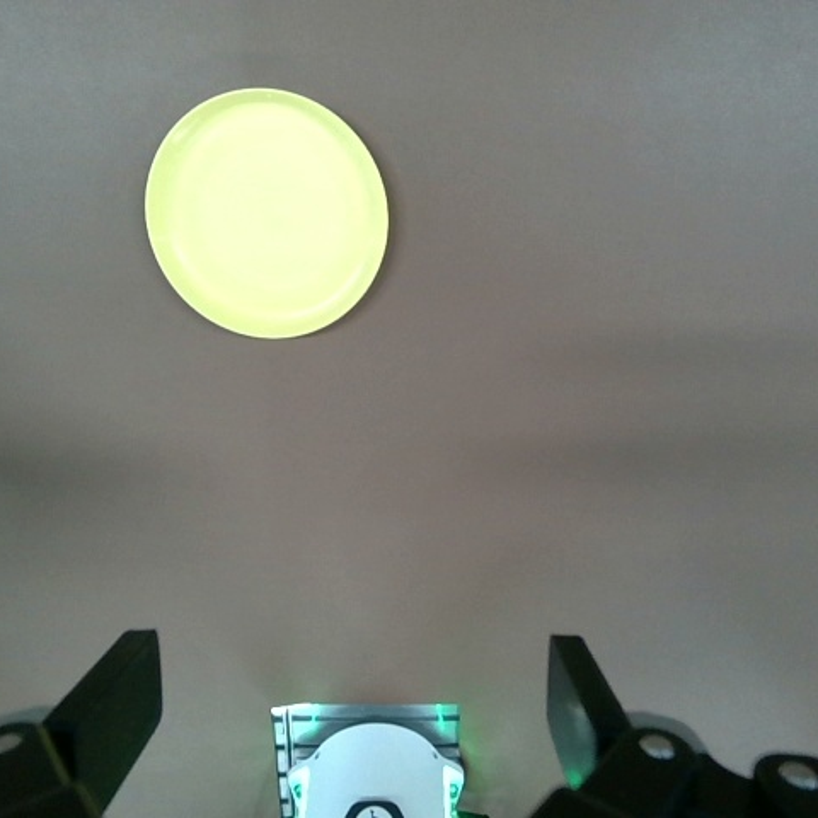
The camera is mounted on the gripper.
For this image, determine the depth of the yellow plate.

approximately 50.7 cm

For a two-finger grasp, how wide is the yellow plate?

approximately 18.5 cm

